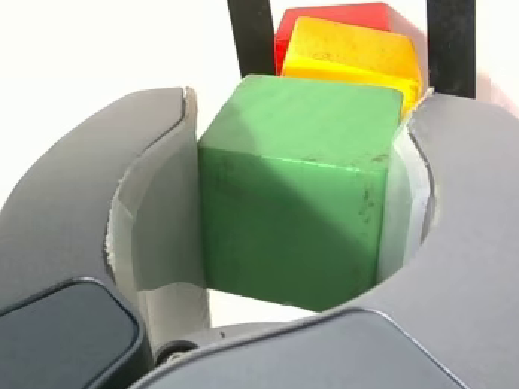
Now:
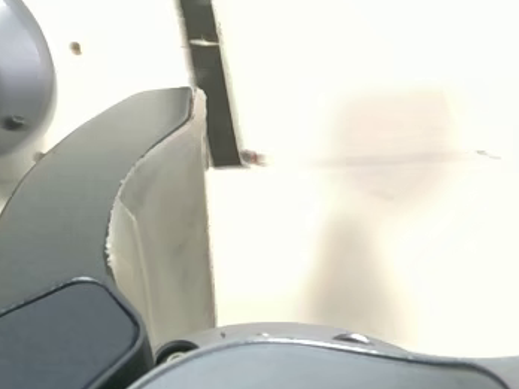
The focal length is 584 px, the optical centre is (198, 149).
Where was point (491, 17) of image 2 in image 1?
[122, 57]
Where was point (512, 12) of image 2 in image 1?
[138, 53]
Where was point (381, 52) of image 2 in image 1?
[44, 88]
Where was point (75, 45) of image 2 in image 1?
out of view
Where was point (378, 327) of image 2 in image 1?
hidden
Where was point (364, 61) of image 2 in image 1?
[34, 96]
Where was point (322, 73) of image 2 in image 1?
[5, 106]
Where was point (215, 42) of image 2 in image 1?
out of view
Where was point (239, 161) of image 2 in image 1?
out of view
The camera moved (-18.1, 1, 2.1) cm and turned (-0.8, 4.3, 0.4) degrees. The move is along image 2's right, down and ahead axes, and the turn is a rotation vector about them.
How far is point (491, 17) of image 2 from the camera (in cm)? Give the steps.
In image 1: (122, 57)
Lens distortion: small
With the camera's turn undone = (122, 57) rotated by (0.8, -4.3, -0.4) degrees = (76, 48)
Shift in x = 76 - 491 = -415 px
Pixels from centre = 76 - 198 = -122 px
Depth = (focal length * move right - pixels from centre * move ahead) / shift = (584 * (-18.1) - (-122) * 2.1) / (-415) = (-10570.4 - (-256.2)) / (-415) = -10314.2 / (-415) = 24.9 cm
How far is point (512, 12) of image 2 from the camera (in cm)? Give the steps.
In image 1: (138, 53)
Lens distortion: small
With the camera's turn undone = (138, 53) rotated by (0.8, -4.3, -0.4) degrees = (92, 44)
Shift in x = 92 - 512 = -420 px
Pixels from centre = 92 - 198 = -106 px
Depth = (focal length * move right - pixels from centre * move ahead) / shift = (584 * (-18.1) - (-106) * 2.1) / (-420) = (-10570.4 - (-222.6)) / (-420) = -10347.8 / (-420) = 24.6 cm
